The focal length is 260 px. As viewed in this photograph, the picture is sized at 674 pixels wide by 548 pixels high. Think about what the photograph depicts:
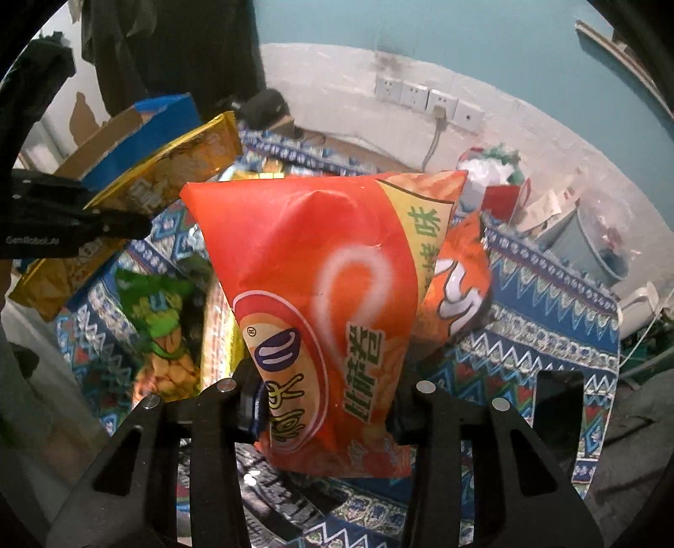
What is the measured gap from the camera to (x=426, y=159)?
2.495 feet

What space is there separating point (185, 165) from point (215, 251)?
13.3cm

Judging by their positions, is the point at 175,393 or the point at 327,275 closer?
the point at 327,275

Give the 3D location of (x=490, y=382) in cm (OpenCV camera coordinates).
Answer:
(15.0, 10.0, 18.8)

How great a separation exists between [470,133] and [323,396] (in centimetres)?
80.0

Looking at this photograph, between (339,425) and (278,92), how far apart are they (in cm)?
111.0

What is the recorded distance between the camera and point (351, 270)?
6.2 cm

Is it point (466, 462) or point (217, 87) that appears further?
point (217, 87)

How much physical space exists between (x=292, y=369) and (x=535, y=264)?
0.924 feet

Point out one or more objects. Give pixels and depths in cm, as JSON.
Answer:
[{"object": "green peanut bag", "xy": [164, 329], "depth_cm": 16.1}, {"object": "cloth", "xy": [535, 337], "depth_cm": 19.7}, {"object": "blue box", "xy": [148, 122], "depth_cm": 21.7}, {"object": "orange bag", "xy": [459, 287], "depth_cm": 16.1}, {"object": "gold pack", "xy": [169, 177], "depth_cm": 14.7}]

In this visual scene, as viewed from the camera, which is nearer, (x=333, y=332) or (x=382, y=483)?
(x=333, y=332)

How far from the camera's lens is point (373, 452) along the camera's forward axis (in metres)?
0.086

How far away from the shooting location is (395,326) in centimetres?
6.4

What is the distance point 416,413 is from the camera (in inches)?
2.69

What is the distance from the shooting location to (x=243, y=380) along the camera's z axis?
81mm

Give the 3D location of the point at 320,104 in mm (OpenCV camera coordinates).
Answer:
(-22, -631, 830)

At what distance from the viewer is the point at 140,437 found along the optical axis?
46mm

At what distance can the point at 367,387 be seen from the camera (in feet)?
0.238
